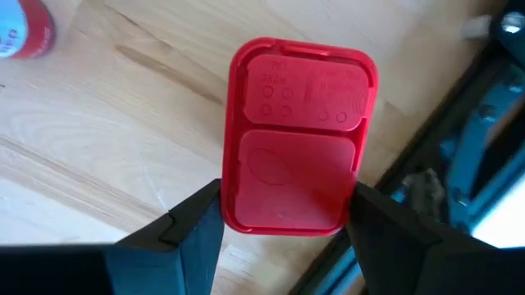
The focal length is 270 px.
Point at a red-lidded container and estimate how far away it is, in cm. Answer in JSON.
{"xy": [297, 134], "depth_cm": 8.6}
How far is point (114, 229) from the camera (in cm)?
17.6
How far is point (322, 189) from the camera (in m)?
0.091
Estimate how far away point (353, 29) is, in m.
0.156
